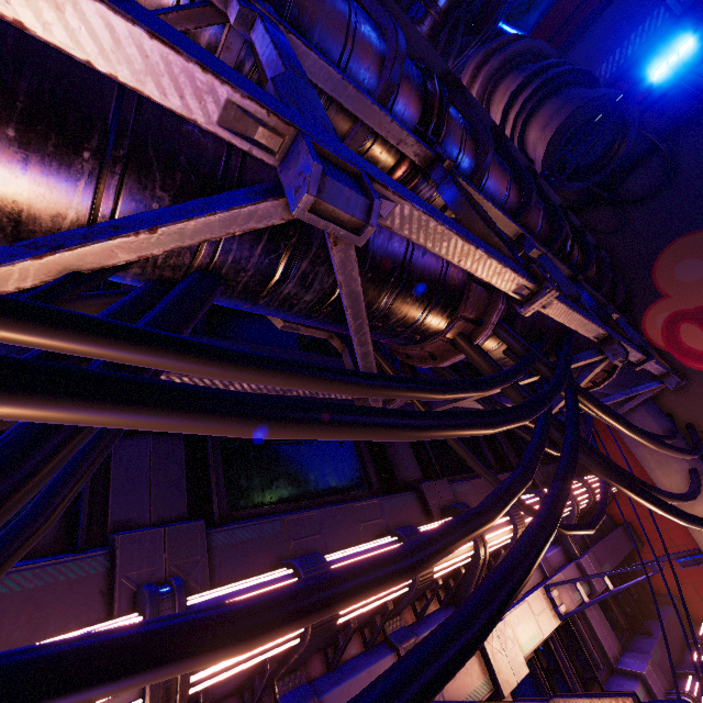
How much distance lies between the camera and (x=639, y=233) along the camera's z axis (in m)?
11.7

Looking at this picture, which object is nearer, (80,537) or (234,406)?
(234,406)

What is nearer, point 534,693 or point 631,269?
point 534,693

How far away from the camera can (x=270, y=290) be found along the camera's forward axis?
2.40m

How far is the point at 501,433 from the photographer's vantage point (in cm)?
1149

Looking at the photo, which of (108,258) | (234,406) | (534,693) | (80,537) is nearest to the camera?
(234,406)

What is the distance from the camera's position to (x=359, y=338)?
2.59 meters

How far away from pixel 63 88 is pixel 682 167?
15879 millimetres

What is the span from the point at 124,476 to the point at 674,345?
1422cm

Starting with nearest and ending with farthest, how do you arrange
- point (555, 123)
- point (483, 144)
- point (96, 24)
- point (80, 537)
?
point (96, 24)
point (80, 537)
point (483, 144)
point (555, 123)

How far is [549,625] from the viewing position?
694cm

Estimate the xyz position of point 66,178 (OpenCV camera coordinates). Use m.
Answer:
(-1.24, -0.75, 1.53)

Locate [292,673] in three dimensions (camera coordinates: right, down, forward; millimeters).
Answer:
(-705, 3869, 4219)

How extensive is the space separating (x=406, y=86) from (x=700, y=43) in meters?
16.9

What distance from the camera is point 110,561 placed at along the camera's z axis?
3.52m

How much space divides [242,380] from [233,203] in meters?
0.75

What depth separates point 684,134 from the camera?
11195 mm

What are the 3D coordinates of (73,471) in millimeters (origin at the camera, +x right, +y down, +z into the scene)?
(-1250, 540, 1578)

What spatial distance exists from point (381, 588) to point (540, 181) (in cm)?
925

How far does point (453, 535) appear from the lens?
1680 millimetres

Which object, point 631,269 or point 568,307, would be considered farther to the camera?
point 631,269

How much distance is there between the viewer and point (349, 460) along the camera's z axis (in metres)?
7.19

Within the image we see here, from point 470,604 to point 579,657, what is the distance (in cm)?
1012
